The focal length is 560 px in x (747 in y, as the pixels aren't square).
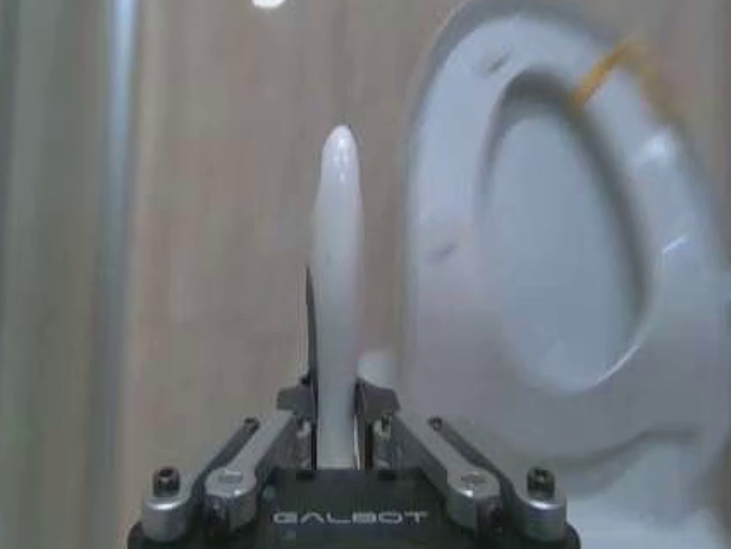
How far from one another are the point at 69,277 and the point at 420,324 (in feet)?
1.735

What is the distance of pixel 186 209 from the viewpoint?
928mm

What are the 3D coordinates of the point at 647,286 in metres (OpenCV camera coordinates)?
(0.323, 0.009, 0.674)

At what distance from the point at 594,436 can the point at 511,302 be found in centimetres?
14.4

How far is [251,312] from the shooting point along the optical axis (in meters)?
0.947

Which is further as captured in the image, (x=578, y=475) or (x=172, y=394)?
(x=172, y=394)

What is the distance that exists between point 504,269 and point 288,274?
39.2 cm

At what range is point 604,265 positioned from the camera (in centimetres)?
72.2

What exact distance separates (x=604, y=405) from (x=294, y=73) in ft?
2.020

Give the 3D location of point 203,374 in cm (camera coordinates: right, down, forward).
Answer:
(-27.6, 12.6, 93.3)

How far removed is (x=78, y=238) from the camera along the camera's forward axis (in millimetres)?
812

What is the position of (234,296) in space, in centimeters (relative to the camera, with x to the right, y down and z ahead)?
(-22.5, 2.8, 94.2)

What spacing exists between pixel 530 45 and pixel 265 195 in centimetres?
46.1

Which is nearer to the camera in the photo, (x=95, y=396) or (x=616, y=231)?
(x=616, y=231)

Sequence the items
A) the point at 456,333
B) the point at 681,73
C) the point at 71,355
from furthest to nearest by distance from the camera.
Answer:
the point at 681,73 > the point at 71,355 > the point at 456,333

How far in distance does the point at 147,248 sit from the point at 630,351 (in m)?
0.723

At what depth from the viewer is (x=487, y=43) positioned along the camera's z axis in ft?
2.344

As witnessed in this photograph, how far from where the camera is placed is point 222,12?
3.063 ft

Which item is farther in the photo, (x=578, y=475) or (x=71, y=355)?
(x=71, y=355)

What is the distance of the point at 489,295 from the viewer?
634mm

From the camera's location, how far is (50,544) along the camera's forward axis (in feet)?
2.737

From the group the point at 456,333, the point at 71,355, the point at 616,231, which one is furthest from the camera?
the point at 71,355

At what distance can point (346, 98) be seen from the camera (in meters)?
0.969
